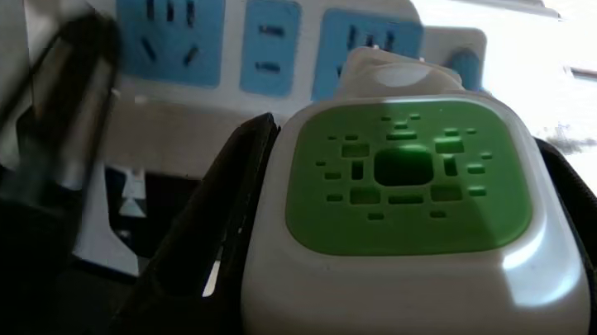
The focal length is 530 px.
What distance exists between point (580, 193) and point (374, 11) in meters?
0.10

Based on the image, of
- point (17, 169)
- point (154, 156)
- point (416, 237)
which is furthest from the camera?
point (154, 156)

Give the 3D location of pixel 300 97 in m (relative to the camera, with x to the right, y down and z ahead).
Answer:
(0.001, -0.024, 0.188)

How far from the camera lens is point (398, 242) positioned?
0.07 meters

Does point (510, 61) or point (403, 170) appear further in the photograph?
point (510, 61)

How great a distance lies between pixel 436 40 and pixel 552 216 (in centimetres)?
11.4

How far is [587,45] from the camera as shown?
0.658 ft

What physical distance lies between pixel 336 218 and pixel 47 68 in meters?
0.13

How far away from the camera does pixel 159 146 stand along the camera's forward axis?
0.23m

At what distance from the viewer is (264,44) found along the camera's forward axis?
18.0cm

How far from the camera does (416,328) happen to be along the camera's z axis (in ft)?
0.21

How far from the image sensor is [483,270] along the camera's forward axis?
0.218 ft

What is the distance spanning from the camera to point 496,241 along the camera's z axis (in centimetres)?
6.9

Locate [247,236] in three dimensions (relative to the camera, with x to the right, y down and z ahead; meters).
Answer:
(-0.008, 0.011, 0.087)

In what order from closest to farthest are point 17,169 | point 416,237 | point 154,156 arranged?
point 416,237 < point 17,169 < point 154,156

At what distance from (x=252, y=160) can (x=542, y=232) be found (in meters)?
0.05

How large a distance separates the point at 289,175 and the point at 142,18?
0.12 metres

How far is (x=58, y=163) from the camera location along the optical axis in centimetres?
16.1

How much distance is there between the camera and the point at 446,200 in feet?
0.26

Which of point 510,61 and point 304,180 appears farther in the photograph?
point 510,61

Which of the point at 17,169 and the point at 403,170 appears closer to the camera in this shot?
the point at 403,170

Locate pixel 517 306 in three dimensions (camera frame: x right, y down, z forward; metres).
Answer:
(0.027, 0.018, 0.065)
